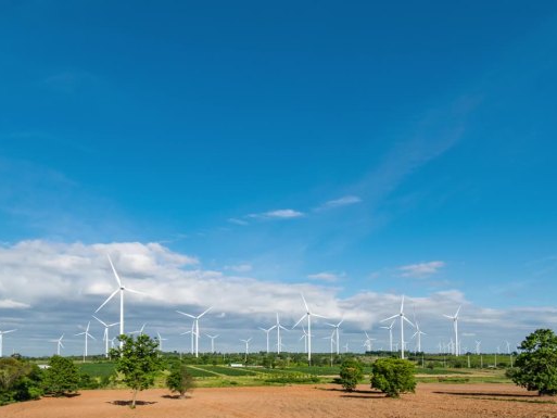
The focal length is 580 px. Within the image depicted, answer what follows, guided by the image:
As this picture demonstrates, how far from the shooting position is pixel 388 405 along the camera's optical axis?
7900cm

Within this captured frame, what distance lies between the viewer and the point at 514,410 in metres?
68.3

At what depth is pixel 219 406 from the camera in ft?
261

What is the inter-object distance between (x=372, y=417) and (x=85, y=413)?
36.6m

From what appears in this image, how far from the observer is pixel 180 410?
243 ft

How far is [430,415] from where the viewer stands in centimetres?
6493

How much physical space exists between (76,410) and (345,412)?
3580cm

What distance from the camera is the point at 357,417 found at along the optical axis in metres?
63.7

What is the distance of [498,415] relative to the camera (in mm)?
64161

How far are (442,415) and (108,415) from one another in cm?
3943

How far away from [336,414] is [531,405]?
89.5 ft

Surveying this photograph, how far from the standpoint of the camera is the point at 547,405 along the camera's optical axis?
75.1 m

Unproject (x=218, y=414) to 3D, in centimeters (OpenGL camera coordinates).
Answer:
(-705, -2429, -6881)

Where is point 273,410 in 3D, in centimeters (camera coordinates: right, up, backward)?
(-68, -2541, -7310)

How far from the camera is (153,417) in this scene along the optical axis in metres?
66.5

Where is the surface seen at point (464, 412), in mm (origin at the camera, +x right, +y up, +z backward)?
(22117, -24254, -69353)
